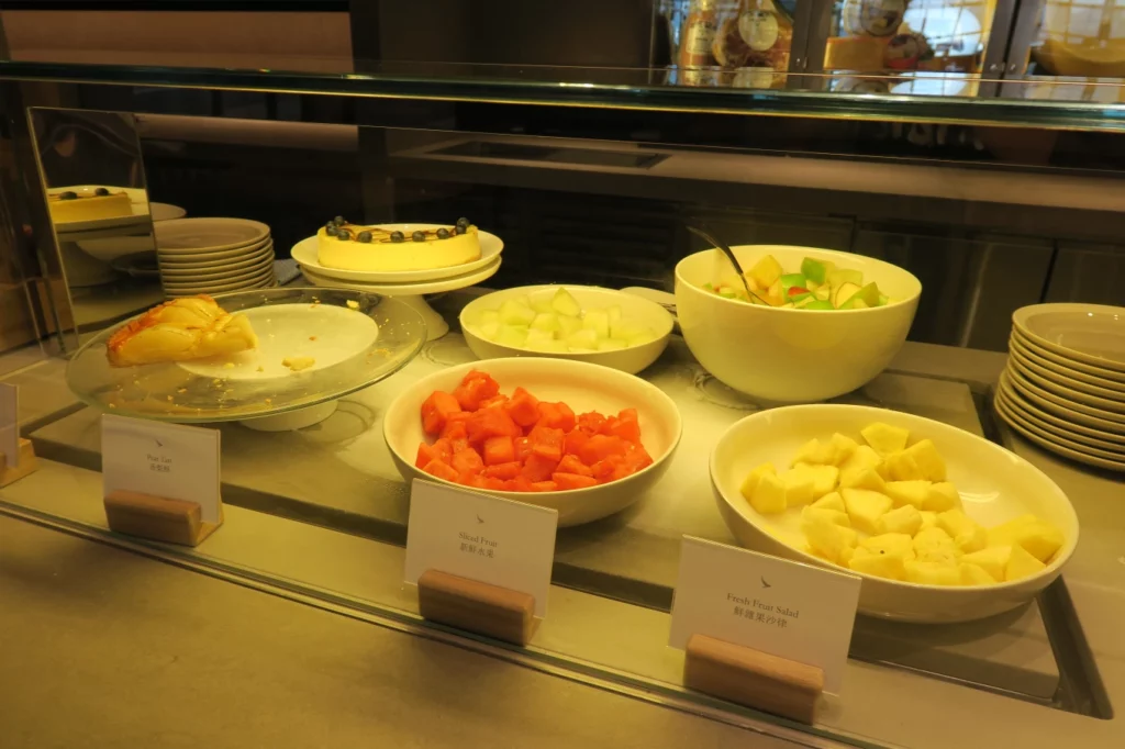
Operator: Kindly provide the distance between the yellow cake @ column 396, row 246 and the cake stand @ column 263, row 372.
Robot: Somewhere around 23.4 centimeters.
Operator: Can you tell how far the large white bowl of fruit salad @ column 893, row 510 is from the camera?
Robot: Depth: 88.4 centimeters.
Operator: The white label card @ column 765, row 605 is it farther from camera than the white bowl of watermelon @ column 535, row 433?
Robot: Nope
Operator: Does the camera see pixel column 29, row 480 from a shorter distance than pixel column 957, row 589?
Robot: Nope
